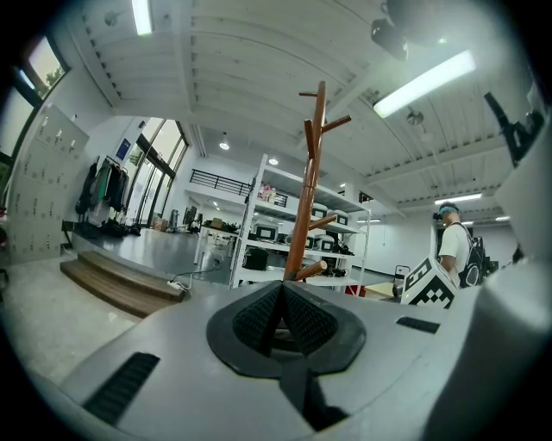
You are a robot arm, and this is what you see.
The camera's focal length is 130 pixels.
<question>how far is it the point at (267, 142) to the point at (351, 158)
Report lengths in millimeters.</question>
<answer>Estimated: 1671 mm.</answer>
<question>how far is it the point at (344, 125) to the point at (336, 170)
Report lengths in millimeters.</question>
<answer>Estimated: 960 mm.</answer>
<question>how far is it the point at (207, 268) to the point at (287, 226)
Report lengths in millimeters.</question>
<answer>Estimated: 4419 mm.</answer>
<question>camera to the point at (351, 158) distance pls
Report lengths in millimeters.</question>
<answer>The camera is 2279 mm from the point at (351, 158).</answer>
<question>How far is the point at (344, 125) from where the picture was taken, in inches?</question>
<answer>Close to 61.8 in.</answer>
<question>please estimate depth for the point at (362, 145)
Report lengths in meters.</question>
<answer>Close to 1.827 m.</answer>
